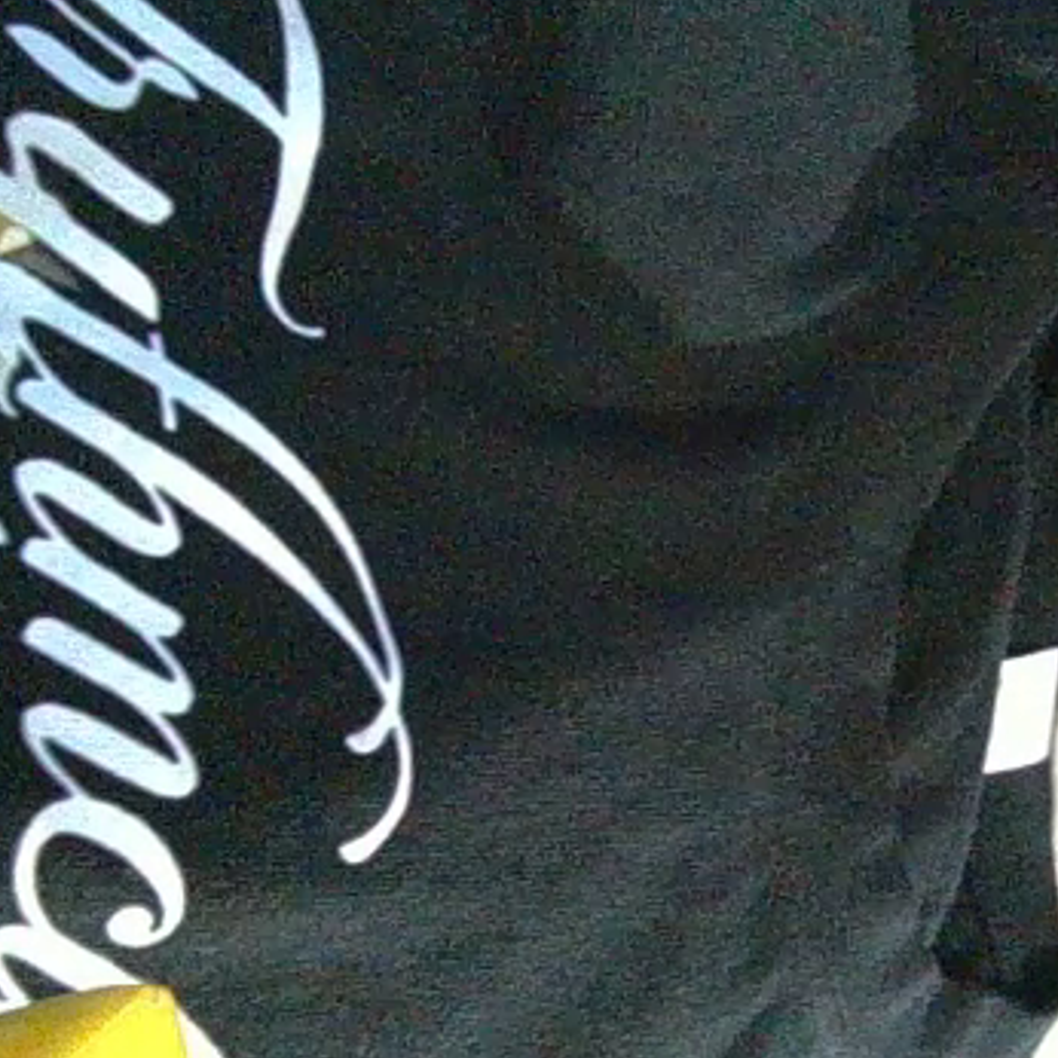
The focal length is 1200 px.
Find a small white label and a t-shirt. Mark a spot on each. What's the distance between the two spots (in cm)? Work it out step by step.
Small white label: pixel (1028, 680), depth ~ 25.3 cm
T-shirt: pixel (411, 451), depth ~ 15.6 cm
Difference across the image ~ 11.8 cm
Depth difference = 25.3 - 15.6 = 9.7 cm
Total distance = sqrt(difference across the image**2 + depth difference**2) = sqrt(11.8**2 + 9.7**2) = 15.3 cm
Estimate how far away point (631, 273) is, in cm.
17.5
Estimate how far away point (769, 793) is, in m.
0.20
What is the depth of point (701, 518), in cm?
18.4
